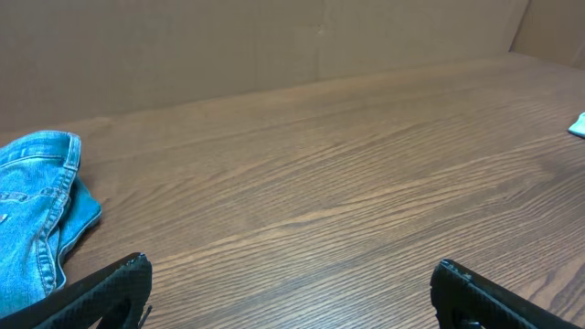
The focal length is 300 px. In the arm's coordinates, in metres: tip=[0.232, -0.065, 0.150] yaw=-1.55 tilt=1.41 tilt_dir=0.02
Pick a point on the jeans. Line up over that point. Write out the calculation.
Jeans: pixel (38, 215)
Going straight down, the gripper lands: below the picture
Error right in the picture ≈ -0.236 m
Error up in the picture ≈ 0.136 m
Picture right, in the arm's axes = (cos(yaw), sin(yaw)) = (cos(-1.55), sin(-1.55)) = (0.021, -1.000)
Picture up, in the arm's axes = (-sin(yaw), cos(yaw)) = (1.000, 0.021)
Move = error right * picture right + error up * picture up = -0.236 * (0.021, -1.000) + 0.136 * (1.000, 0.021) = (0.131, 0.239) m
New position = tip + move = (0.232, -0.065) + (0.131, 0.239) = (0.363, 0.174) m
Length of the move = sqrt(0.131^2 + 0.239^2) = 0.273 m
Lined up before moving (within 0.02 m)? 0.273 >= 0.02, so no
